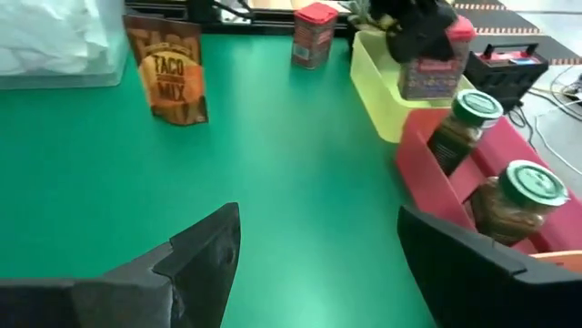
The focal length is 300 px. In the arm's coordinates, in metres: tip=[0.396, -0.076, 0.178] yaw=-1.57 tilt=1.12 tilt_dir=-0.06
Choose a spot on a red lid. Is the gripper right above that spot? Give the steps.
Red lid: pixel (462, 29)
Where the gripper would land: below the image
Offset right in the image ~ 0.167 m
Offset up in the image ~ 0.254 m
Image right, in the arm's axes = (cos(yaw), sin(yaw)) = (cos(-1.57), sin(-1.57)) = (0.001, -1.000)
Image up, in the arm's axes = (-sin(yaw), cos(yaw)) = (1.000, 0.001)
Move = offset right * image right + offset up * image up = 0.167 * (0.001, -1.000) + 0.254 * (1.000, 0.001) = (0.254, -0.167) m
Goal = tip + move = (0.396, -0.076) + (0.254, -0.167) = (0.650, -0.243) m
Distance to move = sqrt(0.254**2 + (-0.167)**2) = 0.304 m
Lined up (within 0.02 m)? 0.304 >= 0.02, so no
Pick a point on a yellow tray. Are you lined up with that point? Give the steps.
Yellow tray: pixel (377, 87)
Where the gripper would land: below the image
Offset right in the image ~ 0.113 m
Offset up in the image ~ 0.286 m
Image right, in the arm's axes = (cos(yaw), sin(yaw)) = (cos(-1.57), sin(-1.57)) = (0.001, -1.000)
Image up, in the arm's axes = (-sin(yaw), cos(yaw)) = (1.000, 0.001)
Move = offset right * image right + offset up * image up = 0.113 * (0.001, -1.000) + 0.286 * (1.000, 0.001) = (0.286, -0.113) m
Goal = tip + move = (0.396, -0.076) + (0.286, -0.113) = (0.682, -0.189) m
Distance to move = sqrt(0.286**2 + (-0.113)**2) = 0.308 m
Lined up (within 0.02 m)? 0.308 >= 0.02, so no
